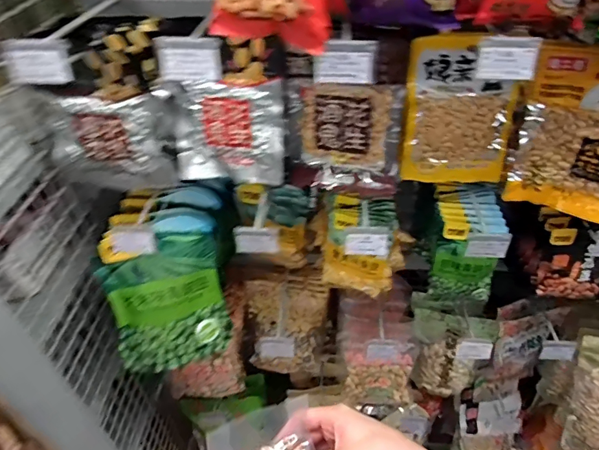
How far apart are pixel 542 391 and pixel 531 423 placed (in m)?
0.40

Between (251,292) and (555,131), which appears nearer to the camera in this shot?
(555,131)

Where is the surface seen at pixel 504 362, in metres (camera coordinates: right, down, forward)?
(0.457, 0.305, 0.955)

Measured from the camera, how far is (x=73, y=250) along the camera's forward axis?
29.00 inches

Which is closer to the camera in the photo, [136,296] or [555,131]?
[555,131]

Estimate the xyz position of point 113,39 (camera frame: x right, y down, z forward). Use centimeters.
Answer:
(-24.2, -24.3, 60.8)

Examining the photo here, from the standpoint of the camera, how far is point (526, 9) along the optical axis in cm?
45.6

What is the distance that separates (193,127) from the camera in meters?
0.69

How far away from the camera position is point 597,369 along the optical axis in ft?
2.75

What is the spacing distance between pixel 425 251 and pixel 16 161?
25.82 inches

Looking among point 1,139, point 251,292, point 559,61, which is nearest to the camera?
point 559,61

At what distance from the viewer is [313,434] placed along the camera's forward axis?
0.42 metres

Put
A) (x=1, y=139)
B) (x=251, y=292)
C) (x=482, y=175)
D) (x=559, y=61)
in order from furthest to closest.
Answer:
1. (x=251, y=292)
2. (x=482, y=175)
3. (x=1, y=139)
4. (x=559, y=61)

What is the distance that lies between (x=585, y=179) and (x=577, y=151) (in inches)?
1.86

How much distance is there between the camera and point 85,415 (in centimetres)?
75.3

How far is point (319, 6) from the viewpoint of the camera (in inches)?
17.29

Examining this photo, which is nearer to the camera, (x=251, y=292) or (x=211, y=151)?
(x=211, y=151)

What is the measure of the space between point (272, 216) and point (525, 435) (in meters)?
1.09

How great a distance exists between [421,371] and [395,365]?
12.9 cm

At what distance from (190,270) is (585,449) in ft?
2.79

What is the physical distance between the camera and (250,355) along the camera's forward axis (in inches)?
41.73

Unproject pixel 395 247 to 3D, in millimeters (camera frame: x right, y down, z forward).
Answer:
(172, 40, 782)

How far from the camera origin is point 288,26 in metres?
0.45
